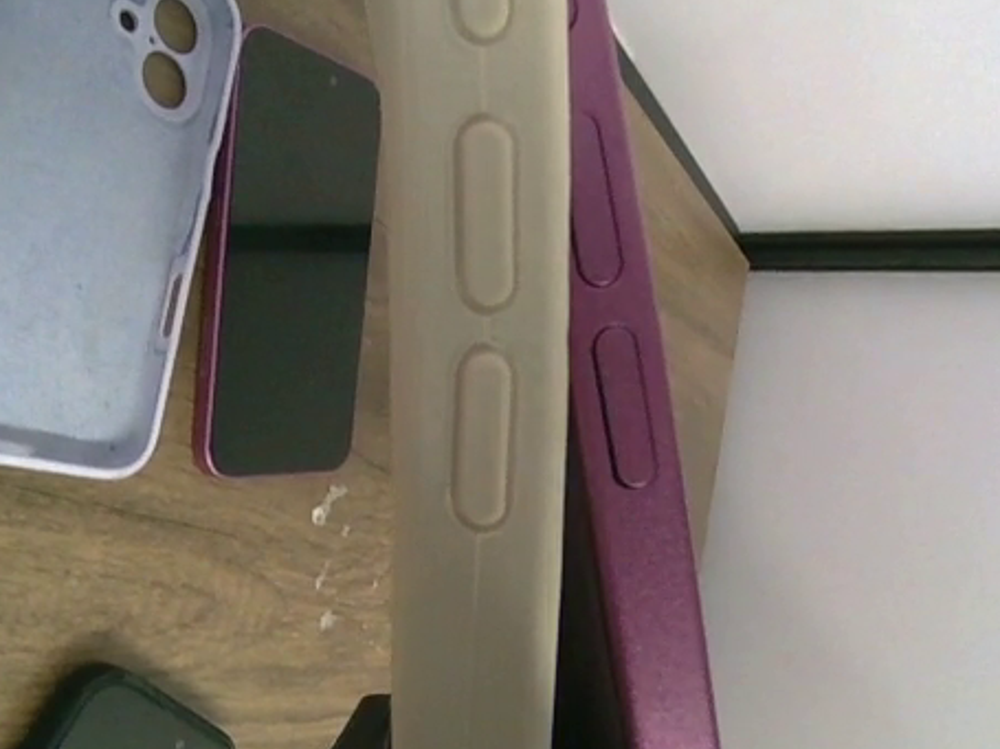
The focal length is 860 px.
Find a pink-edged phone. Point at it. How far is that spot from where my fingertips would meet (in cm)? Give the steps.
Where the fingertips would meet: pixel (456, 742), depth ≈ 9.5 cm
Pink-edged phone: pixel (291, 260), depth ≈ 29.5 cm
Forward = object depth − fingertip depth = 29.5 − 9.5 = 20.0 cm
Right of the fingertips ≈ -5.5 cm
Down from the fingertips ≈ -9.3 cm
Total distance = √(forward² + right² + down²) = √(20.0² + (-5.5)² + (-9.3)²) = 22.7 cm
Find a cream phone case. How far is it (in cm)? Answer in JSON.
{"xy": [462, 334], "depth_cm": 5.5}
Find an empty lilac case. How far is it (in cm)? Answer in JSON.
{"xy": [45, 203], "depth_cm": 22.4}
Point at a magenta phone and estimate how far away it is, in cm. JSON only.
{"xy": [629, 400], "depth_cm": 6.8}
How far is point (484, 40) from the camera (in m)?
0.05
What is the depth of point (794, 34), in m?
0.51
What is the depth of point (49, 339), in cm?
22.9
